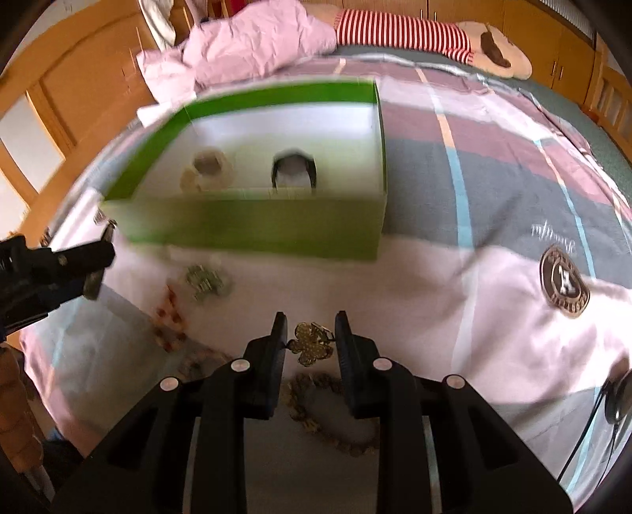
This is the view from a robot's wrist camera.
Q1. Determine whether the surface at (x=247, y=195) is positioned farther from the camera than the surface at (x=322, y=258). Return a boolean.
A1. false

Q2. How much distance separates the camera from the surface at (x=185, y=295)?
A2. about 191 mm

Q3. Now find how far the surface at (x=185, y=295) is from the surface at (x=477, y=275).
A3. about 246 mm

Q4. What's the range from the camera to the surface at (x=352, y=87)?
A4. about 234 mm

